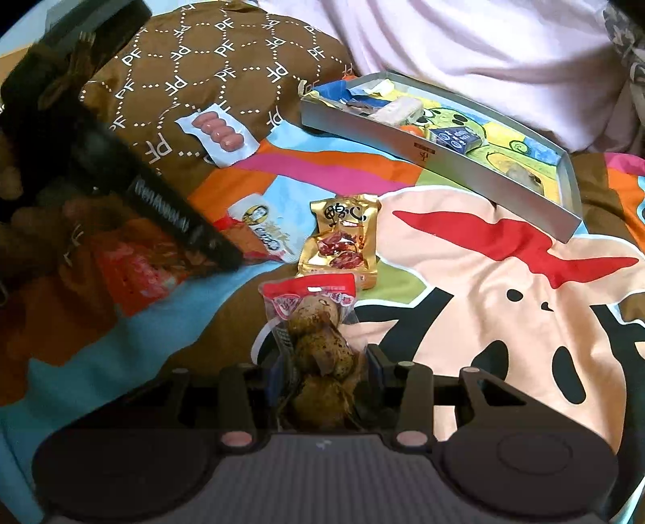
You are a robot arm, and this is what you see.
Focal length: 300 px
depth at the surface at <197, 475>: 0.04 metres
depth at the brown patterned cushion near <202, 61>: 0.31 metres
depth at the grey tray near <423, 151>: 0.27 metres
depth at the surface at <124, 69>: 0.27 metres
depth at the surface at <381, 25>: 0.38 metres
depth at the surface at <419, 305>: 0.22 metres
